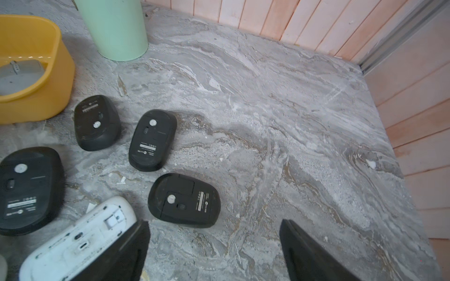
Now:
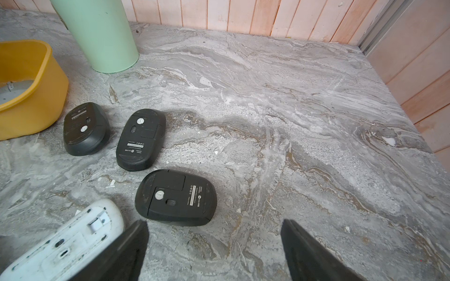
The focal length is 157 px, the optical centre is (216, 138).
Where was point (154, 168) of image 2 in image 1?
[163, 169]
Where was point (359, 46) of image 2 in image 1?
[360, 65]
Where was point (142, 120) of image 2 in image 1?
[154, 122]
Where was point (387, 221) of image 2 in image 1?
[358, 234]
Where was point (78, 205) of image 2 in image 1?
[90, 199]
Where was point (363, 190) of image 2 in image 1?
[343, 206]
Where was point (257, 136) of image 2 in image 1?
[259, 147]
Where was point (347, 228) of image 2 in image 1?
[326, 238]
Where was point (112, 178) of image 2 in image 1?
[123, 175]
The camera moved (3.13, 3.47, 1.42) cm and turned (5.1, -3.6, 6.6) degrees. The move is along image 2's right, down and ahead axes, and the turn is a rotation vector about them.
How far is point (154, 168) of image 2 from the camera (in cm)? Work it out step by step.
In image 1: (163, 169)
Lens distortion: small
With the camera's turn undone = (163, 169) rotated by (-5.1, 3.6, -6.6) degrees = (177, 188)
Disparity in x = 177 - 154 = 23 px
Pixels from centre = 177 - 216 = -39 px
Depth = (focal length * move right - pixels from centre * move ahead) / disparity = (157 * 3.13 - (-39) * 1.42) / 23 = (491.41 - (-55.38)) / 23 = 546.79 / 23 = 23.8 cm
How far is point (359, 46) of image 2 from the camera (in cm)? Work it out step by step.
In image 1: (360, 65)
Lens distortion: small, but non-square pixels can throw off triangulation
Depth by eye ≈ 48.9 cm
